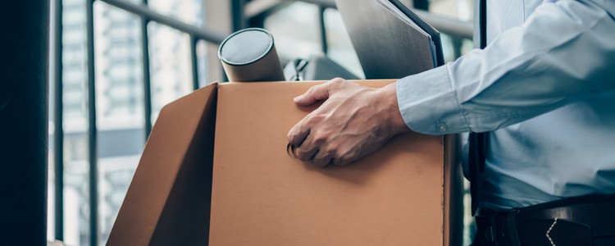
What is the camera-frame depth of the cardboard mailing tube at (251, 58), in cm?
85.9
